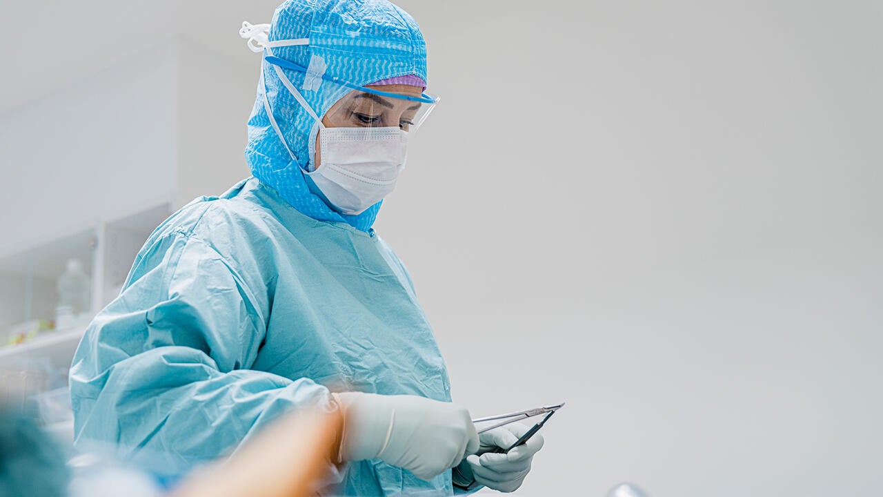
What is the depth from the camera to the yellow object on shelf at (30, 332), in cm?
331.4
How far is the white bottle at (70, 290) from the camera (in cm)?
330.8
